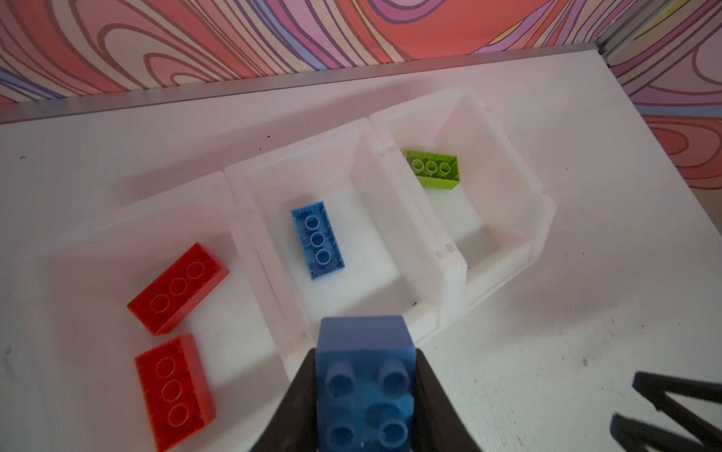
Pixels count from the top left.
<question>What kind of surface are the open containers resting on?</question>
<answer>A white tabletop</answer>
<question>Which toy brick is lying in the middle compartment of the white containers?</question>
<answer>A blue one</answer>
<question>What's the depth of the small blue lego at (365, 385) in this frame? Tell me briefly.</question>
<answer>Estimated at 0.08 metres.</answer>
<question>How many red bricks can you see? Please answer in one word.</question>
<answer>Two</answer>
